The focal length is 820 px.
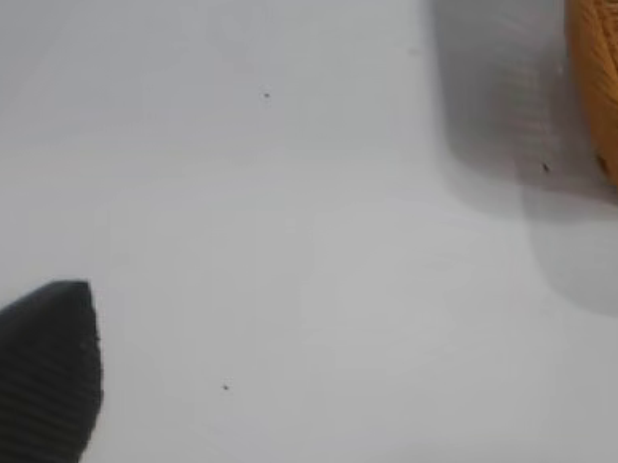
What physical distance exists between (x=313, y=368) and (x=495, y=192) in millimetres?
138

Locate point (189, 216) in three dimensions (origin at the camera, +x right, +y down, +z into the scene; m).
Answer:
(-0.059, -0.008, 0.423)

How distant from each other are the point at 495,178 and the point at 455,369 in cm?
11.5

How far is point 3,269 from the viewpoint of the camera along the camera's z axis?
40.6 centimetres

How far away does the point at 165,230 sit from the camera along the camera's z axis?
0.42m

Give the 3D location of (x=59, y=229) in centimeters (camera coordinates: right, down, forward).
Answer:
(-12.0, -0.2, 41.8)

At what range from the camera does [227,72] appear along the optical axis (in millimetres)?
480

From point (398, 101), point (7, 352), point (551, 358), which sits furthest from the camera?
point (398, 101)

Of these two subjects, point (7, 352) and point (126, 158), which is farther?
point (126, 158)

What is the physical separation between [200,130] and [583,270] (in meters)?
0.22

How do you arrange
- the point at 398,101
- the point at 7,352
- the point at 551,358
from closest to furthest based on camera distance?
the point at 7,352 → the point at 551,358 → the point at 398,101

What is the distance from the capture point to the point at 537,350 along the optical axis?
0.38 meters

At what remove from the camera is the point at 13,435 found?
4.13 inches

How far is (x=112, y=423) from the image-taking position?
0.36 m

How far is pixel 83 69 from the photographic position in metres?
0.48

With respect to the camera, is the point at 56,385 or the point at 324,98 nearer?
the point at 56,385

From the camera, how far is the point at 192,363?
1.241 ft

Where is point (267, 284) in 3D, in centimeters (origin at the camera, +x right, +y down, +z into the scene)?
(-1.9, 2.5, 40.0)

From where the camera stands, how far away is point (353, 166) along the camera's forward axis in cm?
44.1

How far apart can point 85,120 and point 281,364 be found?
0.18m

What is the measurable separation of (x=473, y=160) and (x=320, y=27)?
134mm

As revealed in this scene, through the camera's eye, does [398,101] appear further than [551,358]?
Yes

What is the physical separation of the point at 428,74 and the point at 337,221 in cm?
12.1
